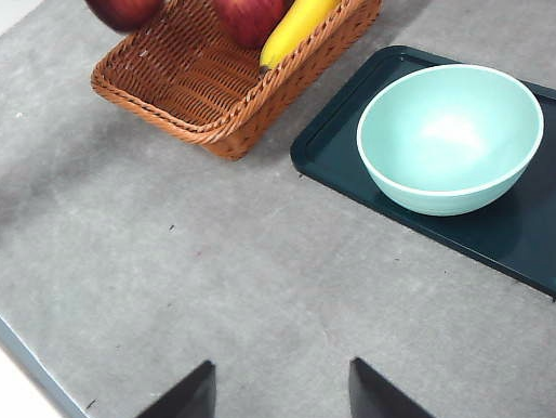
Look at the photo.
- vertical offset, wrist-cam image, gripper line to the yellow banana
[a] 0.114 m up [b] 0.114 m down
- a
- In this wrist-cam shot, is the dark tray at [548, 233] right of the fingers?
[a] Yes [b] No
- a
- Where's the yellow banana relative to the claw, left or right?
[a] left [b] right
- b
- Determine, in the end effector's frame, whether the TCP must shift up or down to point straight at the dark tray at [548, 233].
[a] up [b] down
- b
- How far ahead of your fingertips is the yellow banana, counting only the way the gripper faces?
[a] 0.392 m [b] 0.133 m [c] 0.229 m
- a
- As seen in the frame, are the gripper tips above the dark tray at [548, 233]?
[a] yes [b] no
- b
